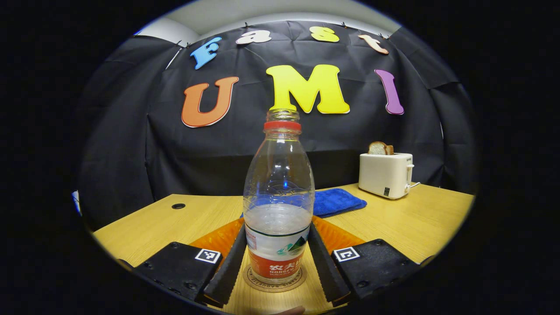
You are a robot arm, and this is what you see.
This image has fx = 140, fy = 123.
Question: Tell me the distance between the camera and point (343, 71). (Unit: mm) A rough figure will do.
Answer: 487

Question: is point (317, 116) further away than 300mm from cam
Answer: Yes

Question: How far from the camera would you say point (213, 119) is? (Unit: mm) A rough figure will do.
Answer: 497

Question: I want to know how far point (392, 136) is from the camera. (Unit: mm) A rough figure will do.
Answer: 490

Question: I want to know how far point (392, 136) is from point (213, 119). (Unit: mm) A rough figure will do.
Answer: 808

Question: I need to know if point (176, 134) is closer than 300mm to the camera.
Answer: No

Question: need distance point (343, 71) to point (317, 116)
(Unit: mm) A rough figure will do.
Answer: 330

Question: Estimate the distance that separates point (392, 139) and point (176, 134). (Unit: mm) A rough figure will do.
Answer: 993

